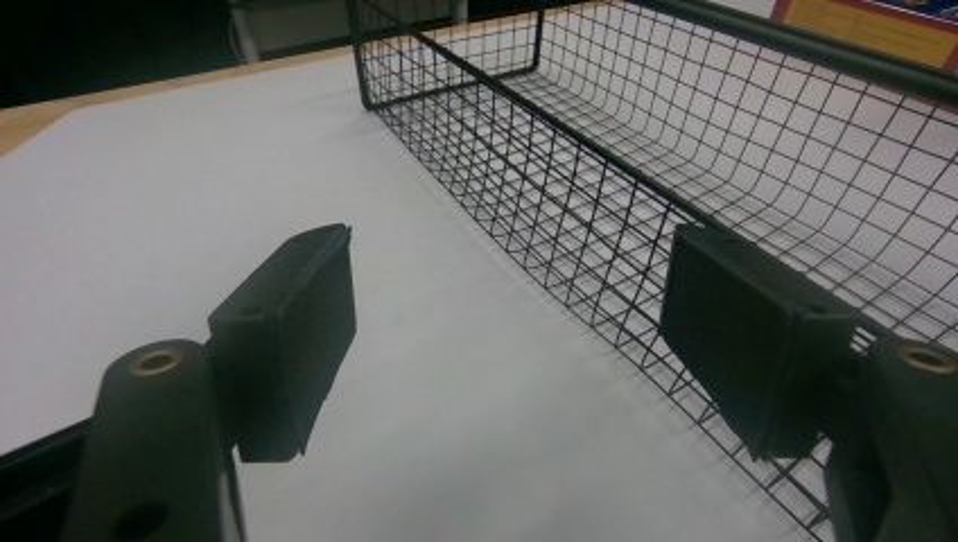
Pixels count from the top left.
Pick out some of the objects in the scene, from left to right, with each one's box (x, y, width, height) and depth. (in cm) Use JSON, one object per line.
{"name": "white paper sheet", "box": [0, 56, 804, 486], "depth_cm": 17.6}
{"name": "black wire basket", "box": [350, 0, 608, 540], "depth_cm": 16.0}

